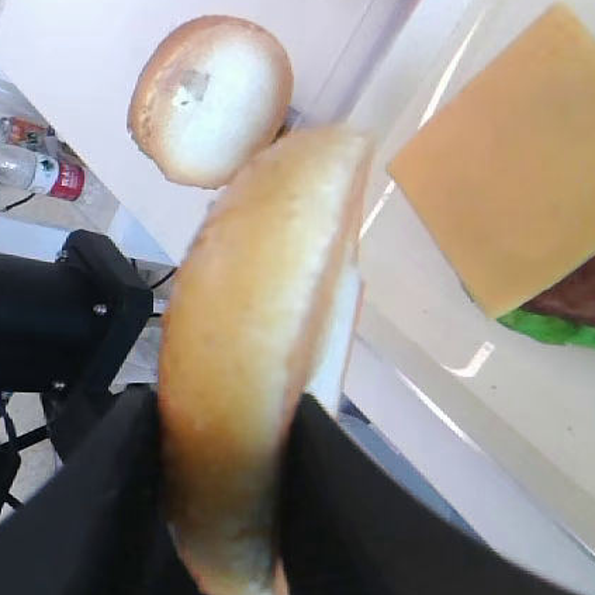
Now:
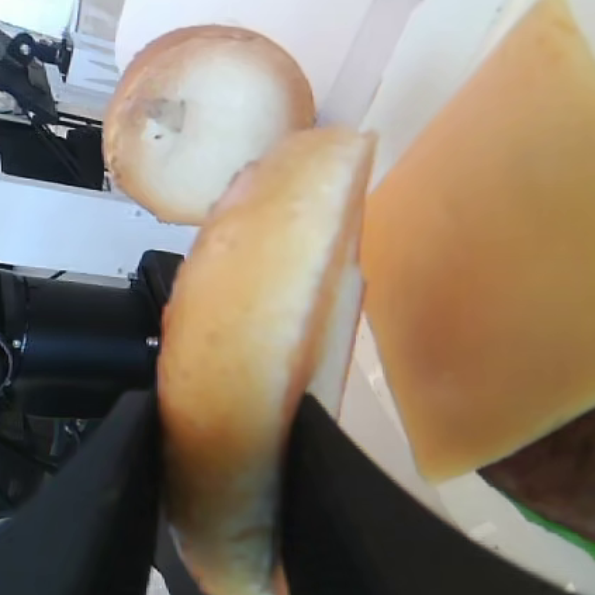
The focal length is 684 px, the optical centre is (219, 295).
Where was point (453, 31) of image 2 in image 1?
[429, 36]
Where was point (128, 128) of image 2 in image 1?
[164, 93]
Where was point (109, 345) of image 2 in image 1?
[57, 314]
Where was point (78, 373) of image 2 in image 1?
[28, 341]
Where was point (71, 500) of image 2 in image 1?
on the gripper
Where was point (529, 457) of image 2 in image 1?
[565, 284]
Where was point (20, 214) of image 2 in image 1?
out of view
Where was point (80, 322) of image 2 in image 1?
[32, 292]
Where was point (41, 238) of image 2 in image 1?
out of view
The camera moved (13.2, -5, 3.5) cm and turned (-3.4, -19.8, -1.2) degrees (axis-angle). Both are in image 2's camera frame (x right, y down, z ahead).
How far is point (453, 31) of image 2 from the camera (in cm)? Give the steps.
In image 1: (429, 36)
Lens distortion: small
Without the rotation = (429, 36) rotated by (3.4, 19.8, 1.2) degrees = (751, -61)
Disparity in x = 751 - 453 = 298 px
Pixels from centre = 751 - 219 = 532 px
Depth = (focal length · move right - pixels from centre · move ahead) / disparity = (684 · 13.2 - 532 · 3.5) / 298 = (9028.8 - 1862) / 298 = 7166.8 / 298 = 24.0 cm
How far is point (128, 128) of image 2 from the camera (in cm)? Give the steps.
In image 1: (164, 93)
Lens distortion: small
Without the rotation = (164, 93) rotated by (3.4, 19.8, 1.2) degrees = (411, 41)
Disparity in x = 411 - 128 = 283 px
Pixels from centre = 411 - 219 = 192 px
Depth = (focal length · move right - pixels from centre · move ahead) / disparity = (684 · 13.2 - 192 · 3.5) / 283 = (9028.8 - 672) / 283 = 8356.8 / 283 = 29.5 cm
